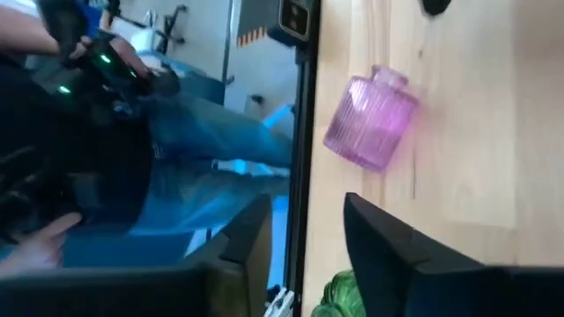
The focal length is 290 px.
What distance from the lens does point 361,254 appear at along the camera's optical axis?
0.090m

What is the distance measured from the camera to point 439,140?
0.753 feet

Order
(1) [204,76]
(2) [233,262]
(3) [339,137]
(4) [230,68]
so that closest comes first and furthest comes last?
(2) [233,262], (3) [339,137], (1) [204,76], (4) [230,68]

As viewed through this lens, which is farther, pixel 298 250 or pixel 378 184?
pixel 298 250

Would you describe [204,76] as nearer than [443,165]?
No

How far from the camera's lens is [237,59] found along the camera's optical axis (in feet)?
6.478

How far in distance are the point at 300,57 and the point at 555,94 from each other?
25.1 cm

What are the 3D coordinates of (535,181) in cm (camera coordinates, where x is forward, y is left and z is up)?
(18.2, -16.4, -1.5)

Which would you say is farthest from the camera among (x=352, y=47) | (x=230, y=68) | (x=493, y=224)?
(x=230, y=68)

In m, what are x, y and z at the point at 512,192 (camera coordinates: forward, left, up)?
(0.190, -0.156, -0.023)

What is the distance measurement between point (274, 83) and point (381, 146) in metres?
1.442

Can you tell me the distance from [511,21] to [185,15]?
3.102 m

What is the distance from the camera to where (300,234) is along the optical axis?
1.079 ft

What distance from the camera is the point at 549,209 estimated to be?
0.176 meters

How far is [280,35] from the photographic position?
330 millimetres

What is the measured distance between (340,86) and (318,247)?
7.01 inches

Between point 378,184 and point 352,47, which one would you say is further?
point 352,47

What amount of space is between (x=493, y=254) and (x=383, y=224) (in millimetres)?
174

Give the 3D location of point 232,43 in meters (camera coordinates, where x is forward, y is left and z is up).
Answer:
(2.060, 0.346, 0.828)

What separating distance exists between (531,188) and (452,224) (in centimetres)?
5.5

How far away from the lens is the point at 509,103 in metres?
0.197

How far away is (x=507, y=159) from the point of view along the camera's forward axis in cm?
19.4

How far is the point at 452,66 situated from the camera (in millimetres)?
228
